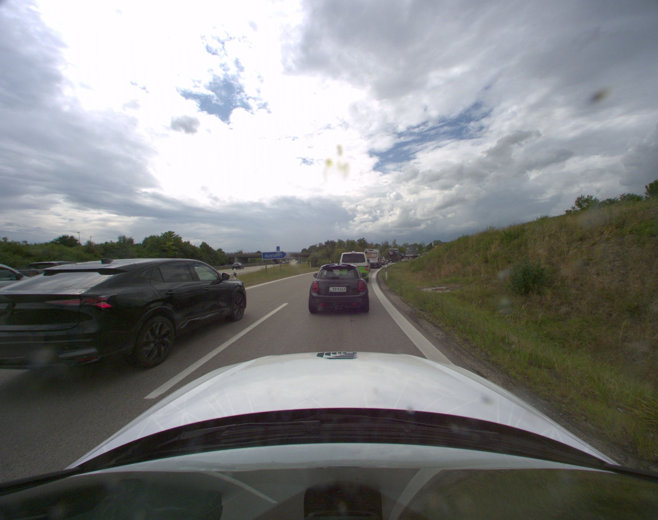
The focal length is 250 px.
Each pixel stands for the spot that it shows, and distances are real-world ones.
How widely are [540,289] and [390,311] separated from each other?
5062 mm

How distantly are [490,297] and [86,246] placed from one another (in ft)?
225

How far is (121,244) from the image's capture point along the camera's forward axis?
56.6 meters

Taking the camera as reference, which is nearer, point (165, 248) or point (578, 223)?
point (578, 223)

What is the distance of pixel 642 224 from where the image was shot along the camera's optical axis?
7194 millimetres

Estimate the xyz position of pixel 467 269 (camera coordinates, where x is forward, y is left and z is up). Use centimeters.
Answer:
(1329, -723, -59)

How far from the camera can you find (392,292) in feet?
37.1

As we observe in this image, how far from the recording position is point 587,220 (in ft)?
31.6

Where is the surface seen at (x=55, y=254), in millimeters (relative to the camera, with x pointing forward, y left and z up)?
(39925, 45049, 735)

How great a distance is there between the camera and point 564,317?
6.08 m

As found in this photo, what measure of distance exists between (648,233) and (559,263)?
6.62ft

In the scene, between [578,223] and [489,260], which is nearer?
[578,223]

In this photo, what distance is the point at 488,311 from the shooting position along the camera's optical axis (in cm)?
767

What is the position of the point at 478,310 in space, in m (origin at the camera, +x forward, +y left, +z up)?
(8.09, -4.77, -1.67)

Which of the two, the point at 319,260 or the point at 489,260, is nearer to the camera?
the point at 489,260

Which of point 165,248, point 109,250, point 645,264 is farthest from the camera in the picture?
point 165,248

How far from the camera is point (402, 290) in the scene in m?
11.1

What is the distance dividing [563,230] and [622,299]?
575 cm

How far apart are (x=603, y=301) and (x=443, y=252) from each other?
1716 centimetres

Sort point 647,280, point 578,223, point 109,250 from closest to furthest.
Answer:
1. point 647,280
2. point 578,223
3. point 109,250

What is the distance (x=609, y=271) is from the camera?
21.6 ft

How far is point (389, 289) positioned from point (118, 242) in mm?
70147

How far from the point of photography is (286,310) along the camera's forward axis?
752 cm
